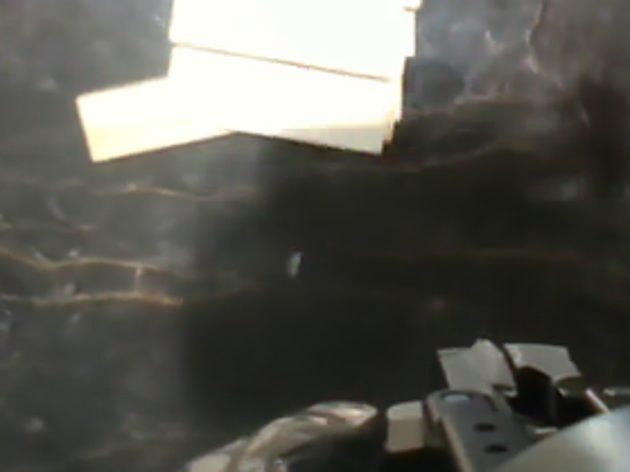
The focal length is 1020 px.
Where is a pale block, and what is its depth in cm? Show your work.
Pixel: (141, 116)
Edge pixels: (142, 81), (157, 147)
Span in the image = √((157 - 142)² + (147 - 81)²) = 68 px
Physical span ≈ 2.5 cm
Depth = focal length × physical span / span in the image = 1020 × 2.5 / 68 = 37.5 cm
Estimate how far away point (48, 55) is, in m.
0.411
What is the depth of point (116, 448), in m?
0.443
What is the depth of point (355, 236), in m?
0.428
